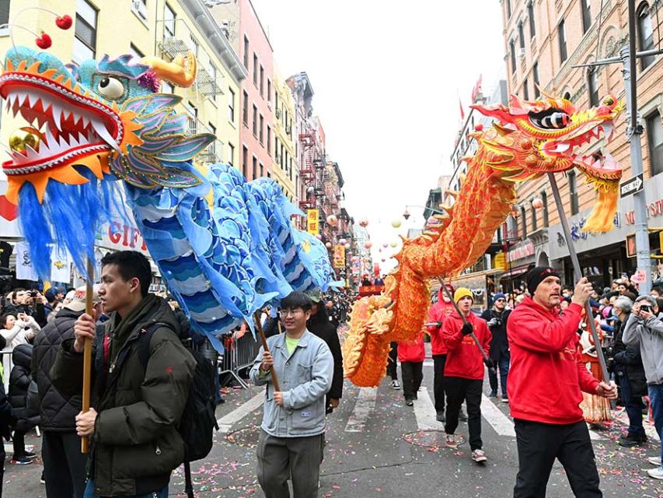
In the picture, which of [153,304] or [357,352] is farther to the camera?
[357,352]

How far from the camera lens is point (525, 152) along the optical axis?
154 inches

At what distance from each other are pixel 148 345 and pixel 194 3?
17888 mm

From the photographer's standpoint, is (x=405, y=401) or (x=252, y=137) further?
(x=252, y=137)

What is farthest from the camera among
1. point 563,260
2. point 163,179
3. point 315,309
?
point 563,260

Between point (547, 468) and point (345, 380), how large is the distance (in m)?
7.92

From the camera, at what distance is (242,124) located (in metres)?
23.3

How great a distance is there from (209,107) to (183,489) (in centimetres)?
1688

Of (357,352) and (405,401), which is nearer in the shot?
(357,352)

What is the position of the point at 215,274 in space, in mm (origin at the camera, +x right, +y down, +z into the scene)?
(-818, 179, 3392)

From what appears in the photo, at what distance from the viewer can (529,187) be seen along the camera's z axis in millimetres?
24928

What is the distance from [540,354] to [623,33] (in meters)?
14.8

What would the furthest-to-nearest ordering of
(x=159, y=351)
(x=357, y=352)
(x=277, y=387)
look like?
(x=357, y=352) → (x=277, y=387) → (x=159, y=351)

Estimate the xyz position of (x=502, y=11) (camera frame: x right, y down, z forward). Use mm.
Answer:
(9661, -13427, 27437)

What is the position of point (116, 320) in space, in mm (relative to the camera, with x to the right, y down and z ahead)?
(-1128, 377, 2508)

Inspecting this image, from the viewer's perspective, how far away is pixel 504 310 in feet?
31.3

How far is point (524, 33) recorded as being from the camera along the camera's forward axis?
24.2 metres

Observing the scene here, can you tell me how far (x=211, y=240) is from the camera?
3434 millimetres

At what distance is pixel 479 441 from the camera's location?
16.8 ft

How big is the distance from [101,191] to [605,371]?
3.48 metres

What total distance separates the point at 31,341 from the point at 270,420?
388cm

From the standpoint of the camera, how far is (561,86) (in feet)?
63.3

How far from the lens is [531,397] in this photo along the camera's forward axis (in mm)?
3159
